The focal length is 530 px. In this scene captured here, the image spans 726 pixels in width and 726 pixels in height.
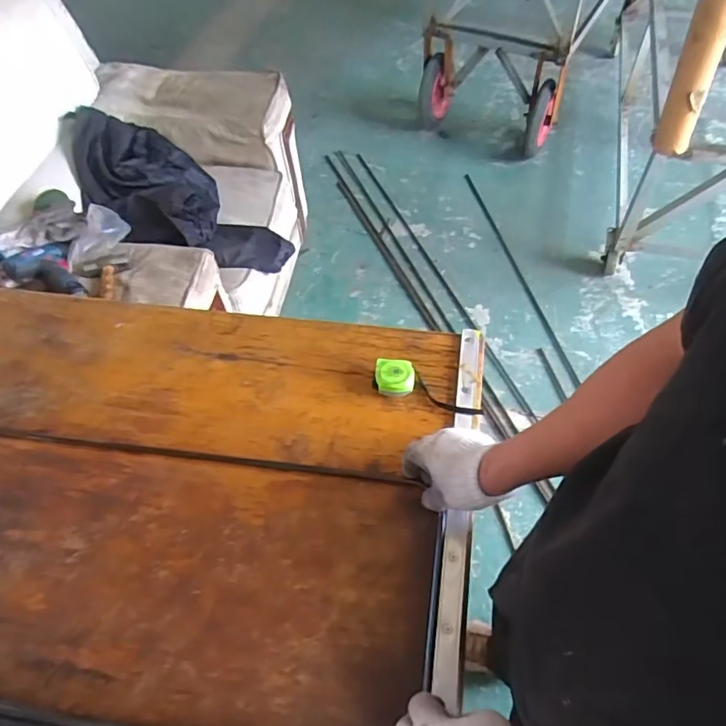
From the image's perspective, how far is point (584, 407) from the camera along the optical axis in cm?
49.5

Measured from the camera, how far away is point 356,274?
1945 millimetres

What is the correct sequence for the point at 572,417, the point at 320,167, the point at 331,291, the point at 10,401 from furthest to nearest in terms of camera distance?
the point at 320,167
the point at 331,291
the point at 10,401
the point at 572,417

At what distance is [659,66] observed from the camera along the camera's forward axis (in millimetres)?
1651

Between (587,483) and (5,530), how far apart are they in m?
0.730

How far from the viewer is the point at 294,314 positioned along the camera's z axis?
6.103 feet

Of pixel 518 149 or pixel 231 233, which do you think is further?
pixel 518 149

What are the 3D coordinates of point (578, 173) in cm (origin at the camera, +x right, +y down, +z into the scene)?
(88.8, -78.1, 216.5)

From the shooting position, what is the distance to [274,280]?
1.784m

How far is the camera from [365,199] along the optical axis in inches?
87.06

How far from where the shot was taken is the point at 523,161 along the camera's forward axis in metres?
2.226

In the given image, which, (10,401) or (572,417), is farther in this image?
(10,401)

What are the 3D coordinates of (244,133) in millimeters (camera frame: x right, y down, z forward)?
(-357, -696, 1668)

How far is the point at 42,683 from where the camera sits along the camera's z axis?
614mm

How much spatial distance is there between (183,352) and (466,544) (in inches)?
20.72

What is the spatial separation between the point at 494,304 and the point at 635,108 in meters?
1.128

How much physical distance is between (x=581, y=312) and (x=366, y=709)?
1.529 m

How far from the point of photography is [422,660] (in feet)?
1.936

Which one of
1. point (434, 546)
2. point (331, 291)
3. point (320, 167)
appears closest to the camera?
point (434, 546)

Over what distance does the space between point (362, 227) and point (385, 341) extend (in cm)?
134.6

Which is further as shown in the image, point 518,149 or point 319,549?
point 518,149

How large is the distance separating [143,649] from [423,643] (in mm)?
328

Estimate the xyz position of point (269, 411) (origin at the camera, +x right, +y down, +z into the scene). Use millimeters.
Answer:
(-137, 72, 801)
